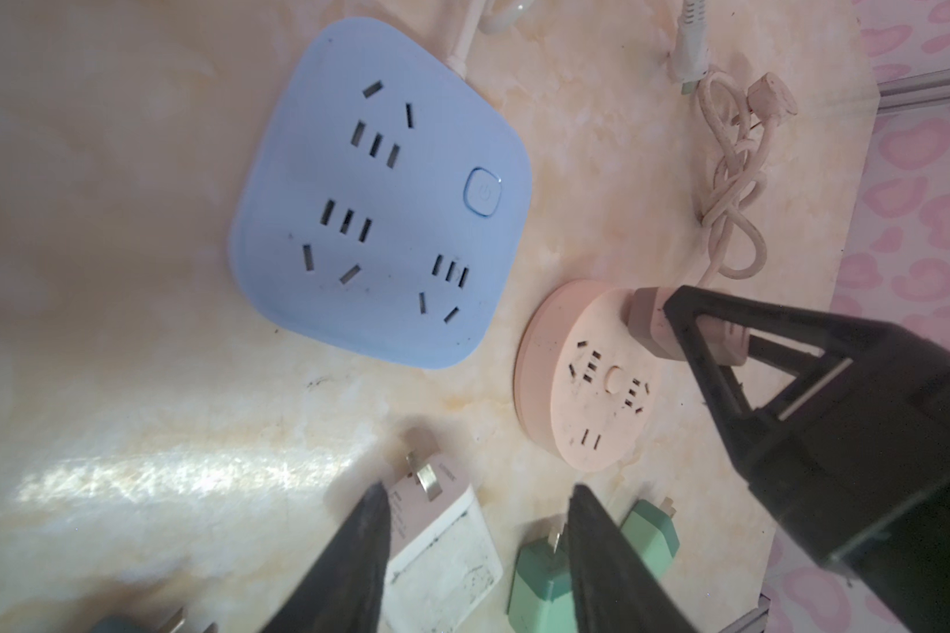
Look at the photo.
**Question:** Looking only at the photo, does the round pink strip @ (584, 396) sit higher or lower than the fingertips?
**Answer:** Higher.

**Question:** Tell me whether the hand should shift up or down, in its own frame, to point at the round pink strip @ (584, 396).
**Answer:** Down.

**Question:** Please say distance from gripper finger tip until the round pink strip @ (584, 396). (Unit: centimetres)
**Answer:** 12.3 cm.

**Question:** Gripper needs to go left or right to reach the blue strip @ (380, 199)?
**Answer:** Left.

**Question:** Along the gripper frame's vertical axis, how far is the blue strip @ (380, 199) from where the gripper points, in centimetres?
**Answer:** 5.5 cm up.

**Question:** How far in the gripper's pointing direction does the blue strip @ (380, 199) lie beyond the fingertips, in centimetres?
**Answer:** 6.3 cm.

